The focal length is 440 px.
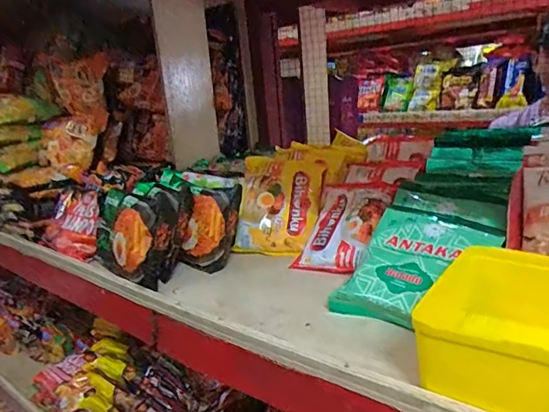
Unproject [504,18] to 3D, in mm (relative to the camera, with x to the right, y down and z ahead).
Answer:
(825, -673, 1585)

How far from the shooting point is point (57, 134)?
2.403 ft

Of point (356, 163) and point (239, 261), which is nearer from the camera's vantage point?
point (239, 261)

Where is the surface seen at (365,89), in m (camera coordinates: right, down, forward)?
(0.388, -0.498, 1.891)

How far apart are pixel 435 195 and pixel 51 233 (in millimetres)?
519

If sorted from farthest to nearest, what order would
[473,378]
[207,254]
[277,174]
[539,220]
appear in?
[277,174]
[207,254]
[539,220]
[473,378]

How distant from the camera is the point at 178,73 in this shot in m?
0.666

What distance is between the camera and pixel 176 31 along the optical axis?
655 mm

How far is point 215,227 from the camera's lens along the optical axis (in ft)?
1.699

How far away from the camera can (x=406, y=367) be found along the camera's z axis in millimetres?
326

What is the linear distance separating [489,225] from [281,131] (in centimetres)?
48.4

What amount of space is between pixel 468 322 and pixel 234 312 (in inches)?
8.36

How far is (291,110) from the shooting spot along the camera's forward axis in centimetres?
90.7

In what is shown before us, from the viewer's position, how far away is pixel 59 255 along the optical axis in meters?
0.609

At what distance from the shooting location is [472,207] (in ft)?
1.449

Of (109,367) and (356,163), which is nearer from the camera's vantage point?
(356,163)

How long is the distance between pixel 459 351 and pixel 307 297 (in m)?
0.203

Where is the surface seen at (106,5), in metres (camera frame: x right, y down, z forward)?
(-0.250, -0.299, 0.663)

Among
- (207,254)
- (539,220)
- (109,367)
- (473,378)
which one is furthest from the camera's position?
(109,367)

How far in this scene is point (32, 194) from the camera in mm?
647

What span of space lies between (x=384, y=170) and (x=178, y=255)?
286mm

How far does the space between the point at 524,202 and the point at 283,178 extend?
0.290 meters

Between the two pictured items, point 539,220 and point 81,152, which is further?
point 81,152
